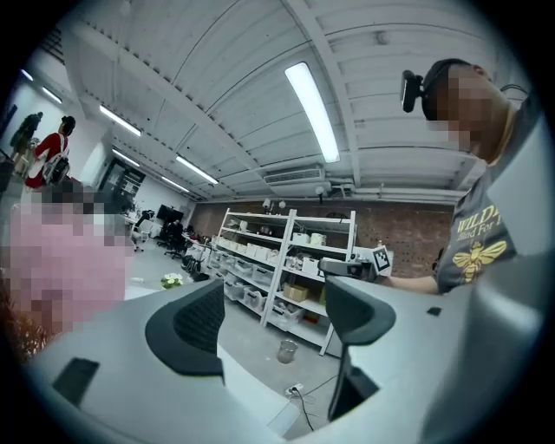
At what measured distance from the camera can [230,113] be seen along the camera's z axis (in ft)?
5.24

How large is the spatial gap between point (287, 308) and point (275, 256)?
2.886ft

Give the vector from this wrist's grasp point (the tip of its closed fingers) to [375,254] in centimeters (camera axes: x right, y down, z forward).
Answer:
(22.1, 3.1, 14.5)

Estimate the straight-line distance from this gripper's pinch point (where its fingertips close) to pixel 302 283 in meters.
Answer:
2.53

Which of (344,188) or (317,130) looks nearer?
(317,130)

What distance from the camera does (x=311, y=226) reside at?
2.38m

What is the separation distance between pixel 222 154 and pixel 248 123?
118.2 centimetres

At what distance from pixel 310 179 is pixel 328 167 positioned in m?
0.41

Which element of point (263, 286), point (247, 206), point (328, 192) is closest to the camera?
point (263, 286)

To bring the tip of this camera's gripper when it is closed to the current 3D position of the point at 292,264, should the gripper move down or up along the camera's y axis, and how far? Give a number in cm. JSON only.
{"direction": "down", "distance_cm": 65.9}

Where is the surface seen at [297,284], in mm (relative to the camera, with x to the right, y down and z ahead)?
(424, 1260, 2332)

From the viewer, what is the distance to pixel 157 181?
435.1 centimetres

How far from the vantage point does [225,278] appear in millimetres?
2308

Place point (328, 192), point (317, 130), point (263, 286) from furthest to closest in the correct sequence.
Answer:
point (328, 192) → point (263, 286) → point (317, 130)

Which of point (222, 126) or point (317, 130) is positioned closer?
point (317, 130)

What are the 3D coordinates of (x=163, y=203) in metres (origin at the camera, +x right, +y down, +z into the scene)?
(-4.848, -0.638, 4.658)

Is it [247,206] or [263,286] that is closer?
[263,286]

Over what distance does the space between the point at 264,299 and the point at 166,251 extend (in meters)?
3.77

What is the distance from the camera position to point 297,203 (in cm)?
301.7

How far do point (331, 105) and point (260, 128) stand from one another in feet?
3.54

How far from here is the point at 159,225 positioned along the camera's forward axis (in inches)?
186.27

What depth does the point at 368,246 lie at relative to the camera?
1.92 m

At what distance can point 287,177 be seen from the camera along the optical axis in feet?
8.18

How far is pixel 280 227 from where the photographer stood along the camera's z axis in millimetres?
2955

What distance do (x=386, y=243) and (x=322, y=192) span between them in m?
1.38

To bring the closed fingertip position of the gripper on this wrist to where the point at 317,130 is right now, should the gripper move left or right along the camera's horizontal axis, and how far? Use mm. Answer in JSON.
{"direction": "right", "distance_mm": 436}

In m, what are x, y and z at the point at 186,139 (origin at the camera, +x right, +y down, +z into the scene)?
(-1.955, -1.727, 2.287)
